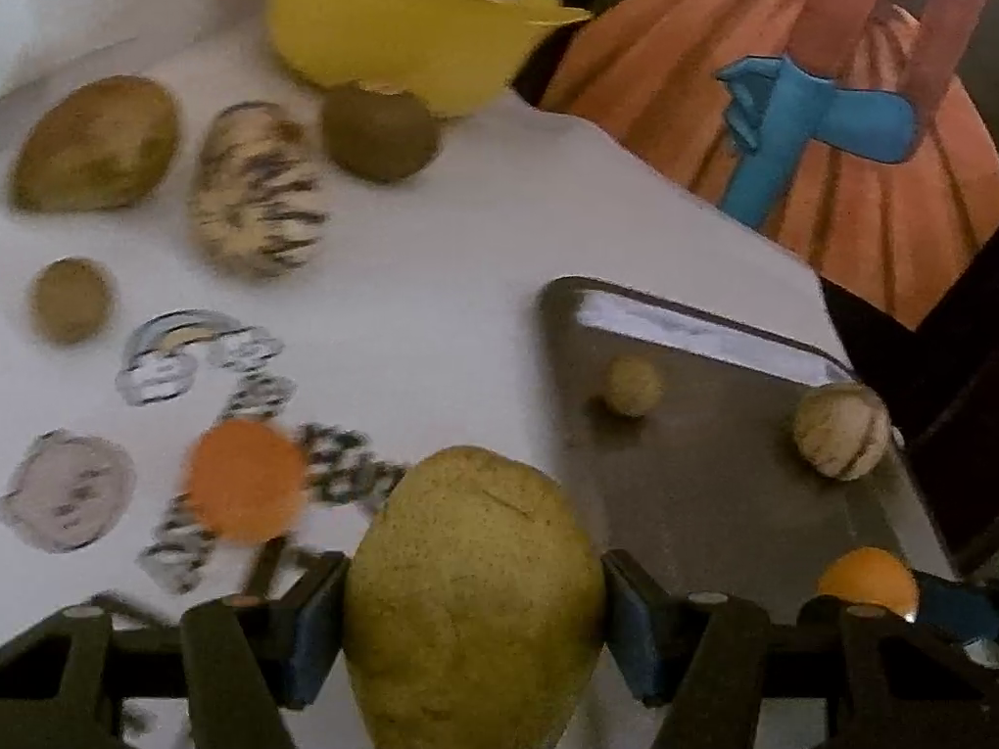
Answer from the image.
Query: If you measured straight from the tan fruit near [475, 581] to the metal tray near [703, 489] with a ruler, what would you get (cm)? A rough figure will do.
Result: 19 cm
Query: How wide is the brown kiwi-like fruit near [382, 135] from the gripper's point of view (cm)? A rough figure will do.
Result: 6 cm
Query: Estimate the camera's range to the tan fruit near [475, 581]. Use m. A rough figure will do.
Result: 0.12 m
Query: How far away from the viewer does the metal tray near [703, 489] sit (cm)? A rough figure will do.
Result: 28 cm
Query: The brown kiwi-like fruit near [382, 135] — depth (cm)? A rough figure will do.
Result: 33 cm
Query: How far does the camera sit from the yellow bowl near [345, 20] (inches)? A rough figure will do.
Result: 14 in
